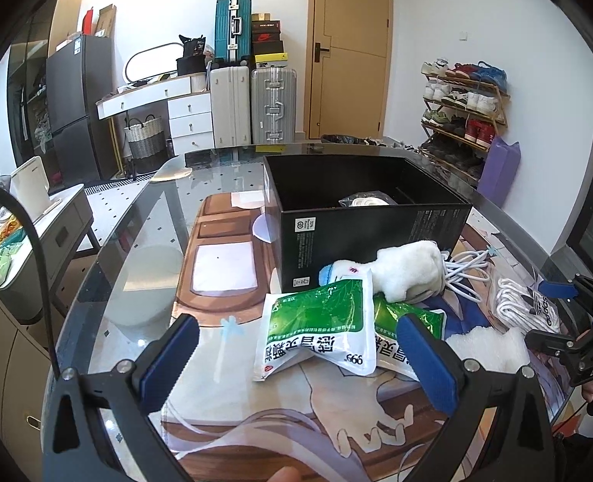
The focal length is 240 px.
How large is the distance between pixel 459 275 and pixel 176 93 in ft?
6.33

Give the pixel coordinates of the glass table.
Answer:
(120,268)

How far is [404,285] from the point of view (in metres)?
0.14

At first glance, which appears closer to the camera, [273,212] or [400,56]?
[273,212]

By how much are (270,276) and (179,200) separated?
0.21 m

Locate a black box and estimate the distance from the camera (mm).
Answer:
(371, 221), 156 mm

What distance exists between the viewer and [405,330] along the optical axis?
0.10m

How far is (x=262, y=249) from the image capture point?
0.738ft

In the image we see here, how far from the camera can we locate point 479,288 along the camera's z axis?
0.612 ft

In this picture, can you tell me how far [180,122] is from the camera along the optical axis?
58.92 inches

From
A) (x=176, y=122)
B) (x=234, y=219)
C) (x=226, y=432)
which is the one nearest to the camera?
(x=226, y=432)

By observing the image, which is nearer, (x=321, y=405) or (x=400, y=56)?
(x=321, y=405)

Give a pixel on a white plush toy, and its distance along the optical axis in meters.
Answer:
(409, 270), 0.141 meters

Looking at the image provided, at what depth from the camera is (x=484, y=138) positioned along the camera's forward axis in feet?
3.30

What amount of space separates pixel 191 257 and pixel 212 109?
1719mm

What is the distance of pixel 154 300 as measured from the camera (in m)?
0.17

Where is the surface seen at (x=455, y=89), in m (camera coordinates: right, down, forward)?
(1.119, -1.084, 1.124)

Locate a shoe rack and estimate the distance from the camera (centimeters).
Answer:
(461, 114), 122.0 centimeters

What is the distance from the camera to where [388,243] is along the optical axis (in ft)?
0.56

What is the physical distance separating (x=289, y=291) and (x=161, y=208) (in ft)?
0.77

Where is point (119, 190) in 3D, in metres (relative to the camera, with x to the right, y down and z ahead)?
(-1.353, -0.395, 1.406)
